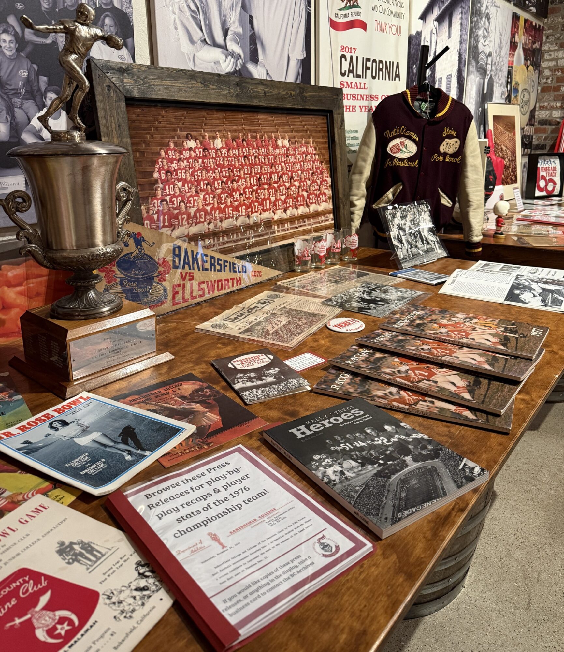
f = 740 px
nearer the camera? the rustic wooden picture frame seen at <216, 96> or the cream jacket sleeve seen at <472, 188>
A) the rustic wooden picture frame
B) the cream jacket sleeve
A
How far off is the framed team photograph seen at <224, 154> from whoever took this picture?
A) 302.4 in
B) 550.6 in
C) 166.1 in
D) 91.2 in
D
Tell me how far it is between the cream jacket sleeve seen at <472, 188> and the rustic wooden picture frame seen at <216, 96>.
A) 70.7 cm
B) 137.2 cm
B
